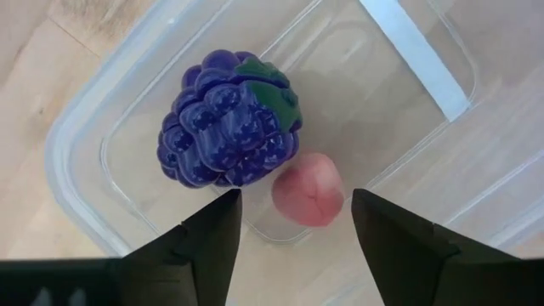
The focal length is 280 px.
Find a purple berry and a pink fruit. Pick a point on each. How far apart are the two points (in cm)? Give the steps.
Purple berry: at (227, 119), depth ≈ 9.0 cm
Pink fruit: at (308, 189), depth ≈ 11.2 cm
Offset across the image ≈ 3.9 cm
Depth offset = 11.2 − 9.0 = 2.2 cm
Distance = √(offset across the image² + depth offset²) = √(3.9² + 2.2²) = 4.5 cm
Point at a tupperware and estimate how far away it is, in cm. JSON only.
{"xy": [76, 161], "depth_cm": 14.2}
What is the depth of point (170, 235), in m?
0.068
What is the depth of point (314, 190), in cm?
11.2
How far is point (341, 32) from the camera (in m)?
0.122
